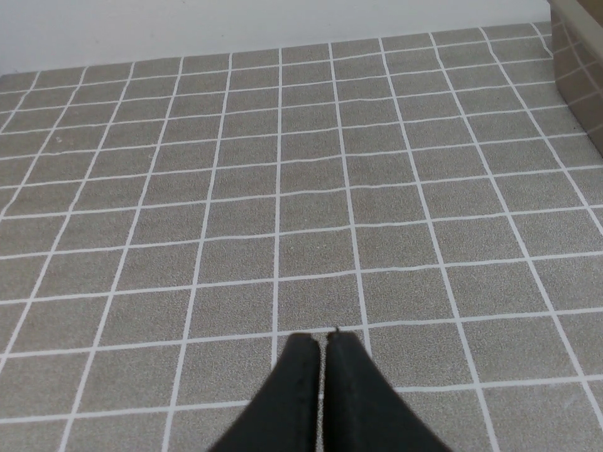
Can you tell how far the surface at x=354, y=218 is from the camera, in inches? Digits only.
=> 14.0
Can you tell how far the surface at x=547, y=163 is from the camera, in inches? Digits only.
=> 14.9
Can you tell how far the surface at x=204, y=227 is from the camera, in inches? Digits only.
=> 14.2
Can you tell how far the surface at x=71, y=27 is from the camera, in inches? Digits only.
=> 21.1
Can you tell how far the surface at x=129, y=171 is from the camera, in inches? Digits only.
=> 16.3
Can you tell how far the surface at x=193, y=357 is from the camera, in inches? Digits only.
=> 11.2
